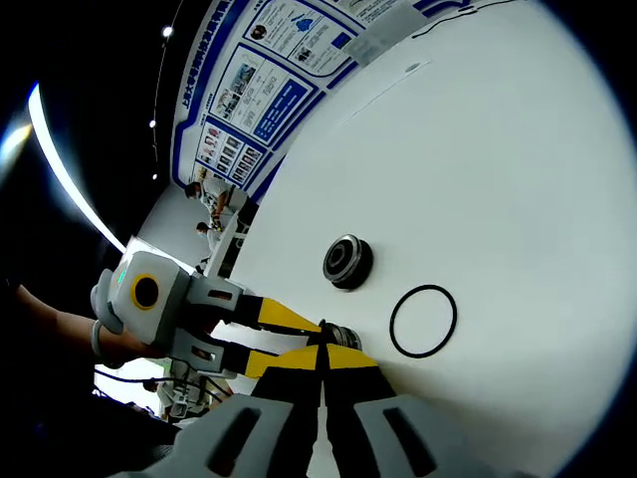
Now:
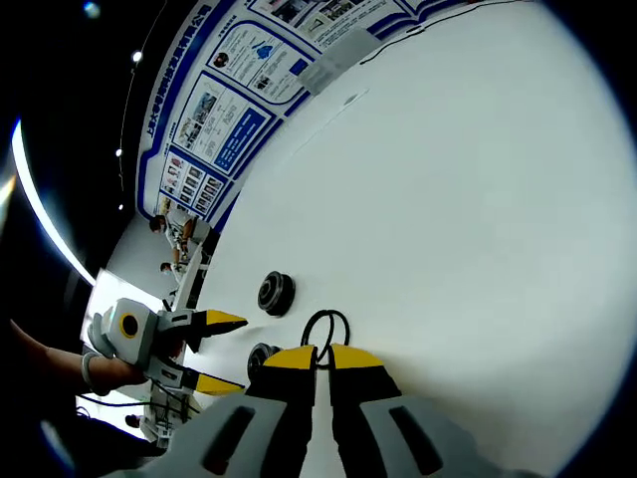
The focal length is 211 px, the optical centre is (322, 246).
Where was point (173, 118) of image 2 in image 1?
[210, 89]
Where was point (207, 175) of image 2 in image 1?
[245, 145]
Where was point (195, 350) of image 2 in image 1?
[227, 321]
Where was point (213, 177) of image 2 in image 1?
[251, 147]
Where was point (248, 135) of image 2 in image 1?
[289, 107]
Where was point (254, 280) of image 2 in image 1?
[310, 247]
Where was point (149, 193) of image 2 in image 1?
[184, 163]
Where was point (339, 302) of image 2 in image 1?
[443, 276]
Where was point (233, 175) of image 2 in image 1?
[272, 146]
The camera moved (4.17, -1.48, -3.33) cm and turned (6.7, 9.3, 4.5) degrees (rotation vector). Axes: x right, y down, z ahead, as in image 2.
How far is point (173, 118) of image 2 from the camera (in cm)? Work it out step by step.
Same point in image 1: (210, 89)
Lens distortion: too large to triangulate
Depth by eye: about 179.5 cm
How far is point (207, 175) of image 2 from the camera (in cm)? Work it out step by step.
Same point in image 1: (245, 145)
Lens distortion: too large to triangulate
Depth by eye: about 262.9 cm
